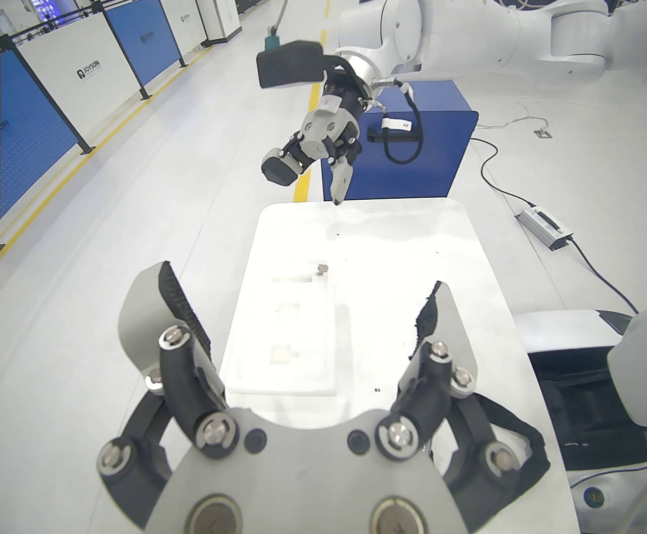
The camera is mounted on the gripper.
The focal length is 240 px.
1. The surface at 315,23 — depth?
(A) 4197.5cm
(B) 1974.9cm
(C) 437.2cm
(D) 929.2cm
C
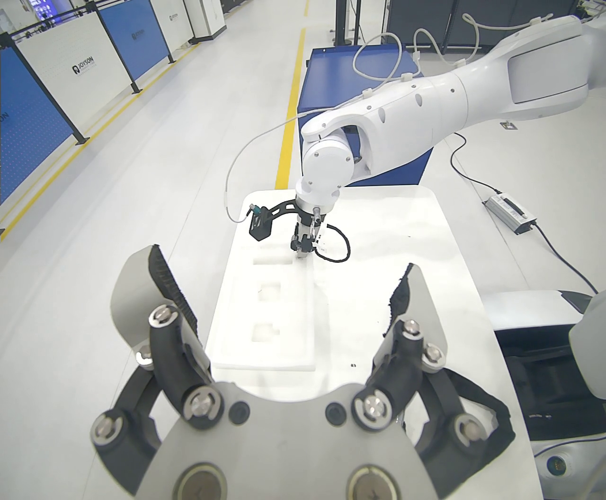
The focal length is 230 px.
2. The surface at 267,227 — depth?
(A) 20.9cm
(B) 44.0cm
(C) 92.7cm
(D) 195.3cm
B
